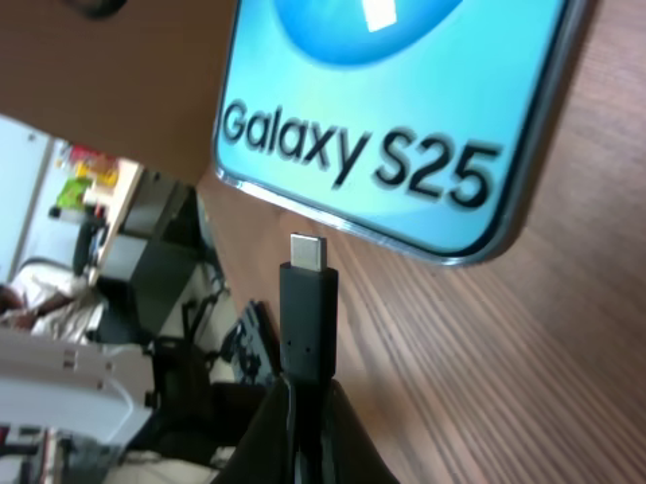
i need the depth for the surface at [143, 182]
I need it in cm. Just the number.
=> 234.5
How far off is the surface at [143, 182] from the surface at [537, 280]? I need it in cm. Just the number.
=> 236.9
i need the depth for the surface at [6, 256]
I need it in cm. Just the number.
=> 247.4
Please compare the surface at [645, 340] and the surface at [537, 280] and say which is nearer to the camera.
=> surface at [645, 340]
